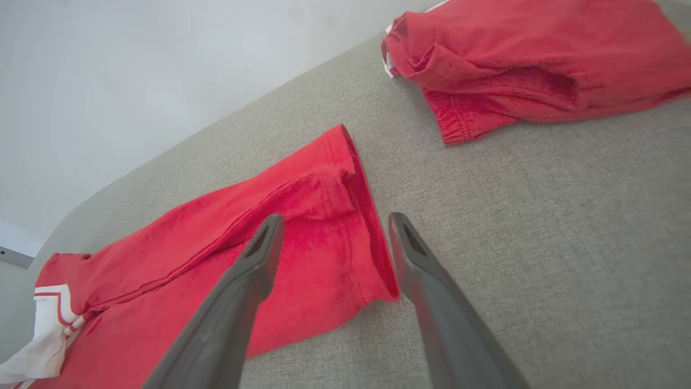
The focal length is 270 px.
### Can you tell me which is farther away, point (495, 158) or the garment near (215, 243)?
the garment near (215, 243)

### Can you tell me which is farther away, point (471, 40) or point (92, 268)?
point (92, 268)

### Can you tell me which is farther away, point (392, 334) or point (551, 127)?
point (551, 127)

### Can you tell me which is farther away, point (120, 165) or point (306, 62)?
point (120, 165)

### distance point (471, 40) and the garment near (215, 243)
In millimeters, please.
approximately 213 mm

